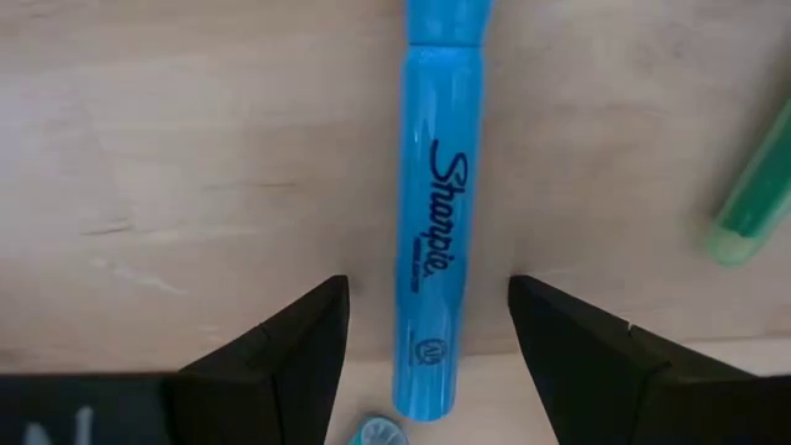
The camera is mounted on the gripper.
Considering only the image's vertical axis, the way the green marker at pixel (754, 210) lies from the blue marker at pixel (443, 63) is down.
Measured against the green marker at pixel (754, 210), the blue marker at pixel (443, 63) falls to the left in the image.
